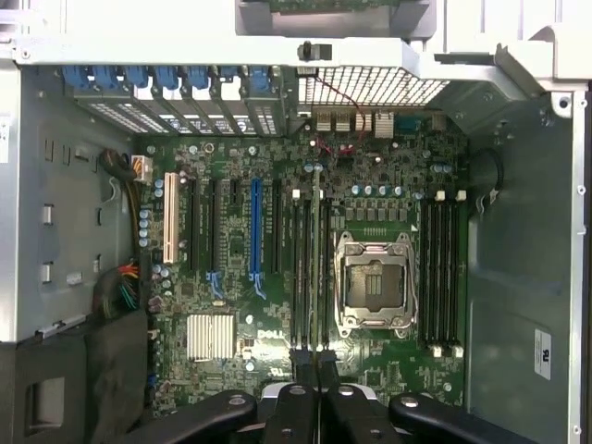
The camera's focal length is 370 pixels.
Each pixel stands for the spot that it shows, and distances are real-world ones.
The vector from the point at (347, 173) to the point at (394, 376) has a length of 8.1 in.
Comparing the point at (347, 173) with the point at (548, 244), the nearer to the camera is the point at (548, 244).
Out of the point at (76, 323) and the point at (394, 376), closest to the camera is the point at (76, 323).
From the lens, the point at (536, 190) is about 9.8 in away.
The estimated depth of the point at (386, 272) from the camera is 13.9 in.
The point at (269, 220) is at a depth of 14.1 in.
